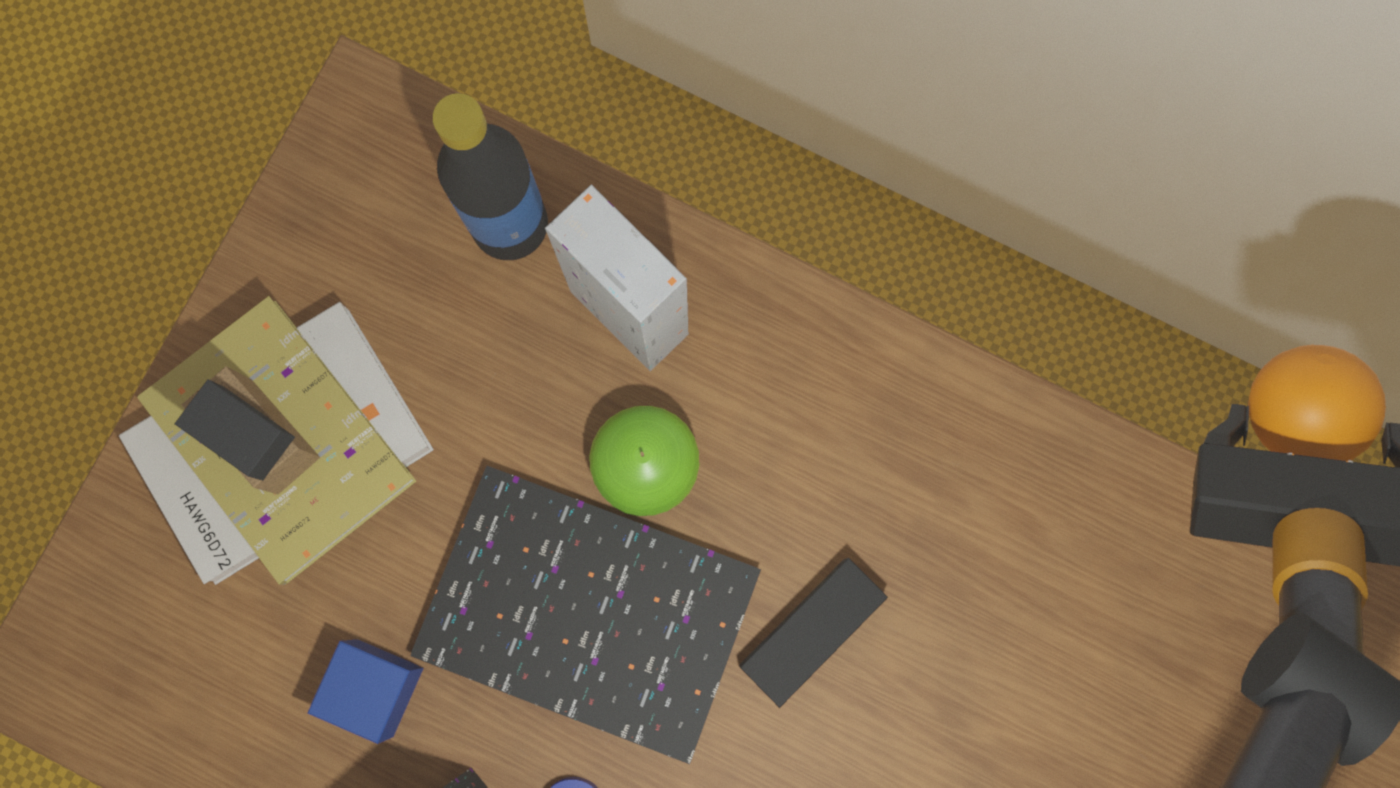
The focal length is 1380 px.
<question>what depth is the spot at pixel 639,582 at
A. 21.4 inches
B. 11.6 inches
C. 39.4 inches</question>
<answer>C. 39.4 inches</answer>
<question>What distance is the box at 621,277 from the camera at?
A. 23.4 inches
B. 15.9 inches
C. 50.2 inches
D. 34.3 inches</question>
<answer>D. 34.3 inches</answer>
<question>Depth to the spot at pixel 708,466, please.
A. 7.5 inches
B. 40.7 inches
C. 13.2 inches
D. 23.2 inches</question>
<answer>B. 40.7 inches</answer>
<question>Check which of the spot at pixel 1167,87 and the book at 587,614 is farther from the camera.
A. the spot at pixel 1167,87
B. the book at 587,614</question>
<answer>A. the spot at pixel 1167,87</answer>
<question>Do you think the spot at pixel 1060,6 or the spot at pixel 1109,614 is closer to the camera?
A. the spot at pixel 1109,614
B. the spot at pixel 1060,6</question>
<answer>A. the spot at pixel 1109,614</answer>
